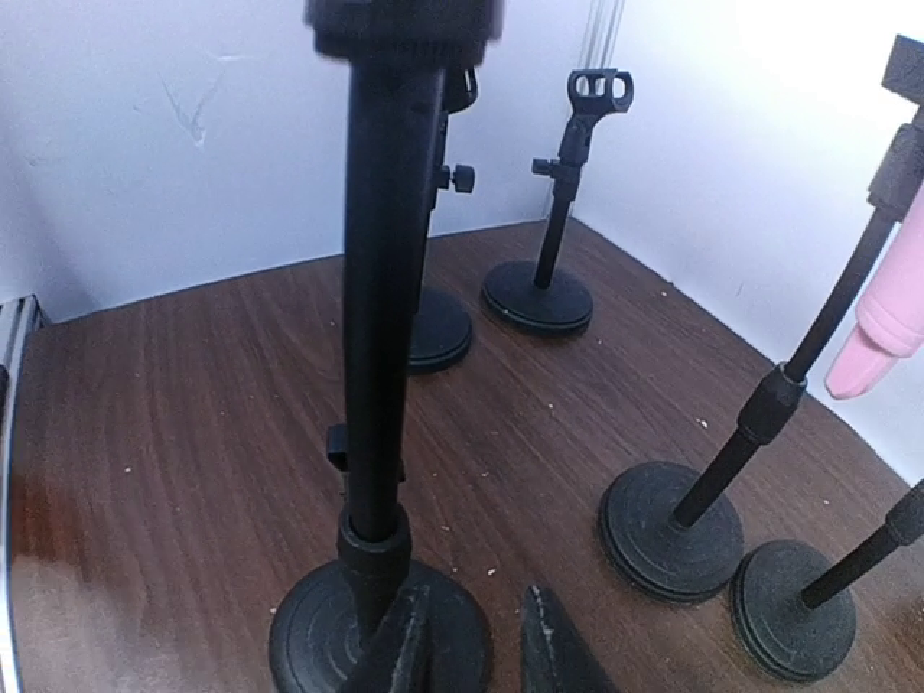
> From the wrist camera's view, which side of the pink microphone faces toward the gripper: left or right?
left
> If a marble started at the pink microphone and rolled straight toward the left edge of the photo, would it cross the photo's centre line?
yes
